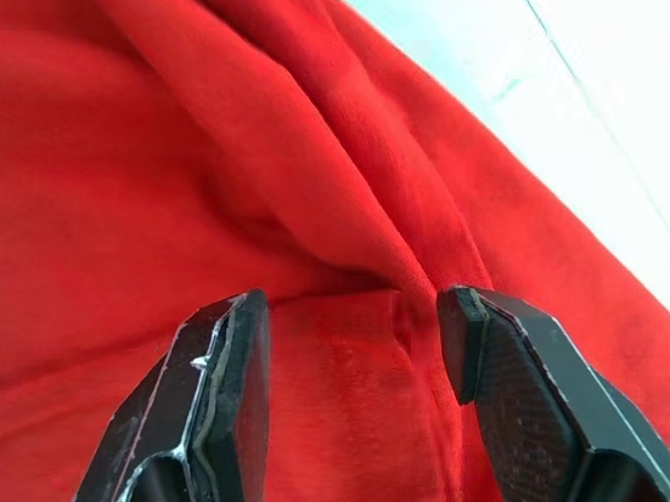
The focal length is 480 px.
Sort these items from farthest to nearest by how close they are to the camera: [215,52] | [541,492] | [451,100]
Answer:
[451,100] > [215,52] > [541,492]

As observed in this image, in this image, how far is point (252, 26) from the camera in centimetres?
9.7

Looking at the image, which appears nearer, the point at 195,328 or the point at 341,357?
the point at 195,328

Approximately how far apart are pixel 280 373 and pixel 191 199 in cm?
4.3

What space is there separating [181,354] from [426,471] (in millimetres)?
62

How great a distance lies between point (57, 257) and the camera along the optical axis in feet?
0.308

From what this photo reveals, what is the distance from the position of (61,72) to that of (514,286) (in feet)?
0.368

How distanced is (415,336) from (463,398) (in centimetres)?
1.7

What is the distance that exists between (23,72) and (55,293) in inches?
1.76

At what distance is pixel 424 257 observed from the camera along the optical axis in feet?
0.342

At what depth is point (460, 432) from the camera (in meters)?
0.104

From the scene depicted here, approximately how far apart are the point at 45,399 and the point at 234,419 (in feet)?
0.187

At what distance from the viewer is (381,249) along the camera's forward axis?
0.320 feet

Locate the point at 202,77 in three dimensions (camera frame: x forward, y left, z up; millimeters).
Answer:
(90, 26, 33)

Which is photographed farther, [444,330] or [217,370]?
[444,330]

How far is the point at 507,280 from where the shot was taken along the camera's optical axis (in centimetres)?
11.8

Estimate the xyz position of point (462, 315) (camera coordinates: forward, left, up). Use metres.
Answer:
(0.085, -0.022, -0.011)

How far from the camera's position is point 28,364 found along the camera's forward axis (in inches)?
3.61

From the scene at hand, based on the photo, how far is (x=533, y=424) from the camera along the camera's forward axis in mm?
66

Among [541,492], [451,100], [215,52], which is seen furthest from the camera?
[451,100]

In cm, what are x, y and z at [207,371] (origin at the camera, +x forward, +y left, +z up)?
(6.6, 1.8, -1.7)

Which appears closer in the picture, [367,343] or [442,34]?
[367,343]

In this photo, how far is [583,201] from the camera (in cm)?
14.1
